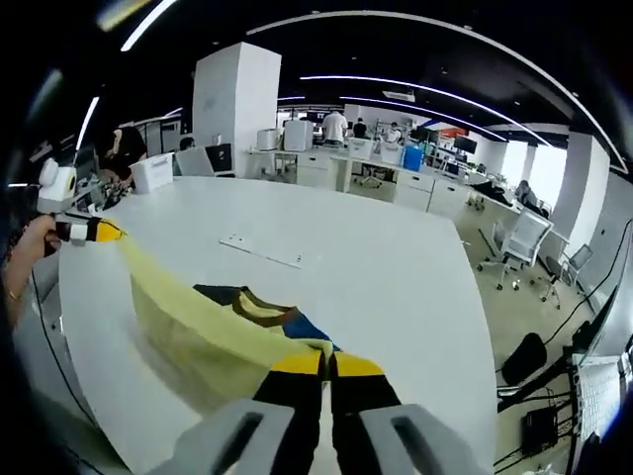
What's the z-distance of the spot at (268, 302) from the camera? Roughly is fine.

392mm

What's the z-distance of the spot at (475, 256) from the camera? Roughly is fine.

2127mm

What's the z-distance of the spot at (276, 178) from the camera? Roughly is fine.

2956mm

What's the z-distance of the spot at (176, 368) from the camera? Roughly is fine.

208mm

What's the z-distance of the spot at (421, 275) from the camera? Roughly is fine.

497mm

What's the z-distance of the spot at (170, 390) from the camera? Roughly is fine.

193mm

